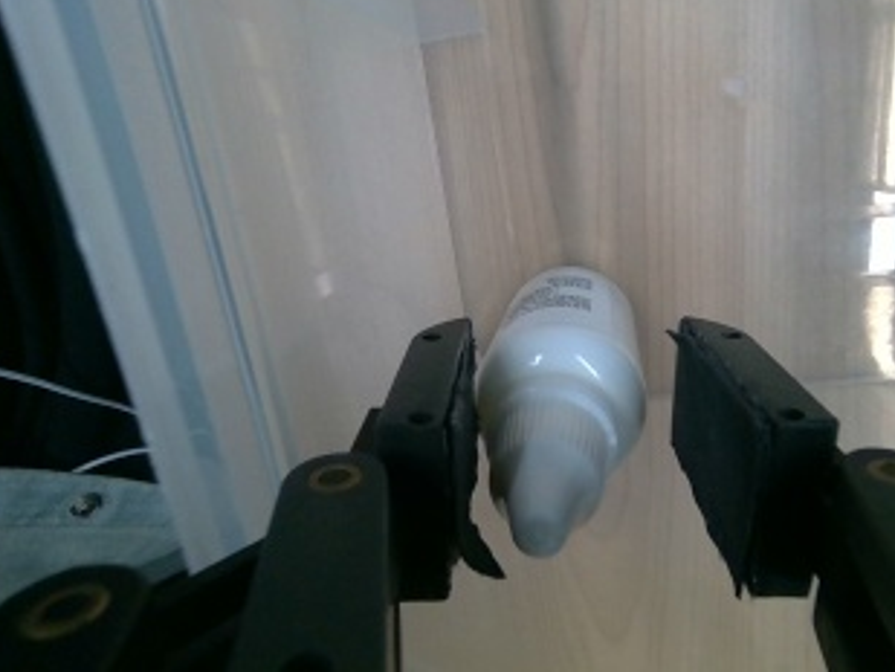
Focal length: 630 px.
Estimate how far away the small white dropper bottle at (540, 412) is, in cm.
8.9
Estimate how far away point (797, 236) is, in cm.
14.8
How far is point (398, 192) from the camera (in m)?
0.154
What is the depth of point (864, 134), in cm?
14.0
